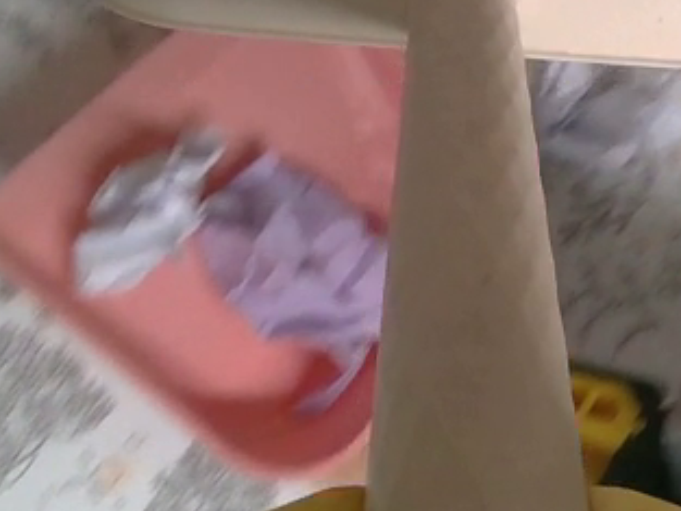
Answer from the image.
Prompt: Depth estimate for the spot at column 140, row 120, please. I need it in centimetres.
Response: 28.0 cm from the camera.

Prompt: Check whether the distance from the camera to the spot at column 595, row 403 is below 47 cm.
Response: yes

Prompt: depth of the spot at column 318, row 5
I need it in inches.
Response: Around 6.3 in.

